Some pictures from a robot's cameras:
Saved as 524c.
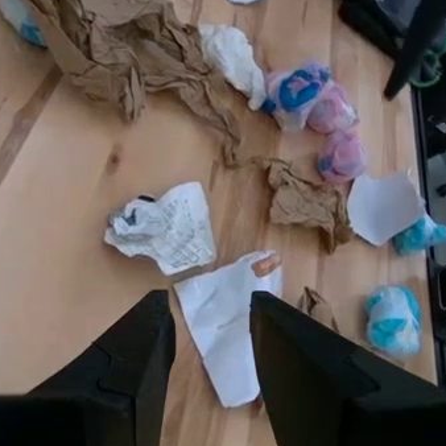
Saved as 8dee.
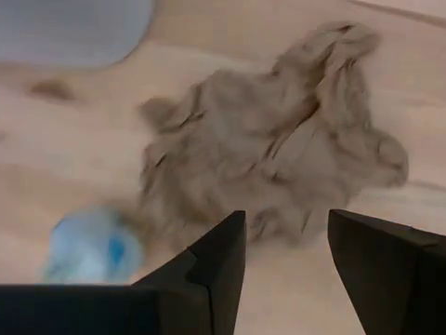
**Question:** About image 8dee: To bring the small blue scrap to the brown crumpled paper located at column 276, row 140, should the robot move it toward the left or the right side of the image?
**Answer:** right

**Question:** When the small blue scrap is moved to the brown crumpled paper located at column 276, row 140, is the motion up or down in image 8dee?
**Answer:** up

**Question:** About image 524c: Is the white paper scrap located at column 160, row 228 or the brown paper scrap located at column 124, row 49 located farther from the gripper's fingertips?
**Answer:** brown paper scrap

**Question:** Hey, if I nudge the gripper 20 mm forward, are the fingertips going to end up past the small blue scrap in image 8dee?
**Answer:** No

